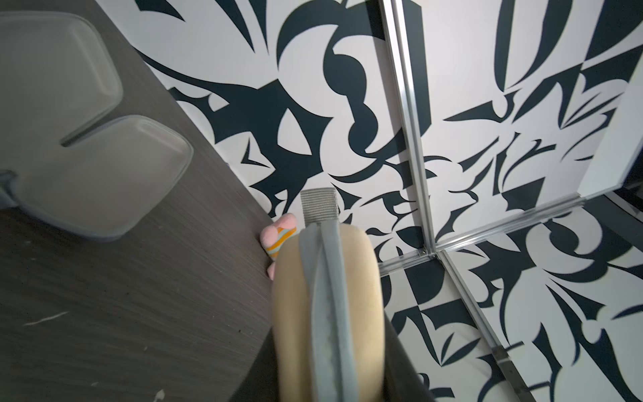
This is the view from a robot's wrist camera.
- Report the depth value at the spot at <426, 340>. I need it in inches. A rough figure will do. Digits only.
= 27
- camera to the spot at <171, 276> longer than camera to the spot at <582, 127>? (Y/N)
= N
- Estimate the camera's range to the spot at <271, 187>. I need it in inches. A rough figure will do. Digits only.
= 23
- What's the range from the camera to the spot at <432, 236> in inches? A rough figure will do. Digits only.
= 30
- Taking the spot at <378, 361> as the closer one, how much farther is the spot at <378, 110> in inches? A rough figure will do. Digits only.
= 17
